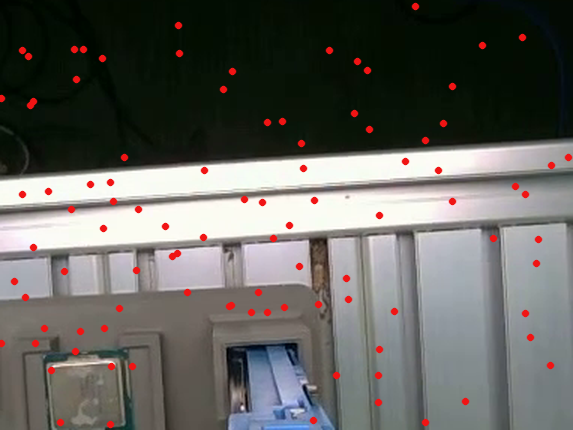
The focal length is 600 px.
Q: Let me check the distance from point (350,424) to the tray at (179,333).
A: 0.090 meters
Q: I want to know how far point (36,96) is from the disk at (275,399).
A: 1.039 meters
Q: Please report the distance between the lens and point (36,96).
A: 1.059 meters
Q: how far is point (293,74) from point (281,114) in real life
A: 0.078 meters
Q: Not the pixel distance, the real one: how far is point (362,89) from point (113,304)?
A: 0.937 meters
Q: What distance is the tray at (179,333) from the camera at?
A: 0.258 meters
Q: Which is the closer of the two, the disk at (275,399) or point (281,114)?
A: the disk at (275,399)
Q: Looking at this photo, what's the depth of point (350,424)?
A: 0.271 meters
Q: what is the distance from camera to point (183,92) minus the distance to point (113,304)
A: 0.830 meters
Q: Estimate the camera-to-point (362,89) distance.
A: 1.128 meters
